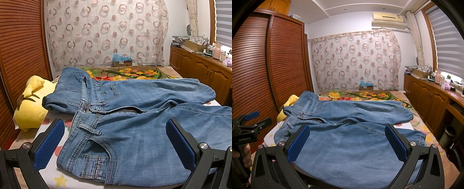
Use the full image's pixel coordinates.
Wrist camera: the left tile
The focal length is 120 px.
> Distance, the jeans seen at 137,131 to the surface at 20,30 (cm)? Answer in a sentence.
It's about 98.4 cm.
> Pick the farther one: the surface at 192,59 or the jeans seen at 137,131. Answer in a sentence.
The more distant is the surface at 192,59.
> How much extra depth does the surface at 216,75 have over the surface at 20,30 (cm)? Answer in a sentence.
I'd say 46.8 cm.
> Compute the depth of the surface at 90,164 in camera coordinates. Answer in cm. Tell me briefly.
21.0 cm from the camera.
